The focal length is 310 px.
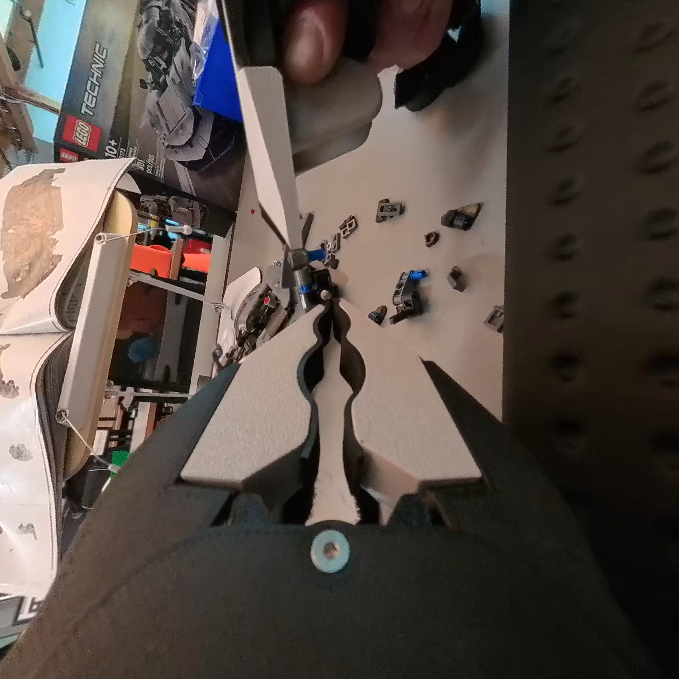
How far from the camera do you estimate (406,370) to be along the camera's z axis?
92 mm

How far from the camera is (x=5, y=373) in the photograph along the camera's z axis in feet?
1.005

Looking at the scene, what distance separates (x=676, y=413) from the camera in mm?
86

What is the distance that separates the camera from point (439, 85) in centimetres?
19.6

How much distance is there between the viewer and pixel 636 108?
10.2cm

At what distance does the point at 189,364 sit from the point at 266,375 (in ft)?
4.582

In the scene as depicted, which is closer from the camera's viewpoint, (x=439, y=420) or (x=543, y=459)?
(x=439, y=420)

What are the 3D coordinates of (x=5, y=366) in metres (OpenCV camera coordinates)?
(-0.337, 0.027, 0.308)

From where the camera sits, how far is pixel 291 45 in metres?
0.110

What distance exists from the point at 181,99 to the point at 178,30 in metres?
0.121

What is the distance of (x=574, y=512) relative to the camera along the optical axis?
0.329 ft

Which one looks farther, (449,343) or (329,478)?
(329,478)

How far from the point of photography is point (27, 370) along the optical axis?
30.1 cm

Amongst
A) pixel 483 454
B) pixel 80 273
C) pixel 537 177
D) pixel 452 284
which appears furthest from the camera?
pixel 80 273

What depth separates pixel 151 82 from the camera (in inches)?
19.50

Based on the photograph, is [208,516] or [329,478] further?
[329,478]

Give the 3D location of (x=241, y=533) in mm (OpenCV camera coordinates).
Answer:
(-16, 32, 51)

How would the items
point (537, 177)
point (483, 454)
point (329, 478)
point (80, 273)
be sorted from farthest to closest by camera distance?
point (80, 273), point (329, 478), point (537, 177), point (483, 454)

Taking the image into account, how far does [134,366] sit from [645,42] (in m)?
1.471

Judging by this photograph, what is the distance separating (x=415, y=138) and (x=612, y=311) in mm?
177

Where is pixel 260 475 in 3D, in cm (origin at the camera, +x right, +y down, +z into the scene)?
(-1.6, 2.8, 6.5)

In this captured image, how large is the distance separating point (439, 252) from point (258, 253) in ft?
1.057

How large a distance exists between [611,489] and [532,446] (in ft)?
0.075
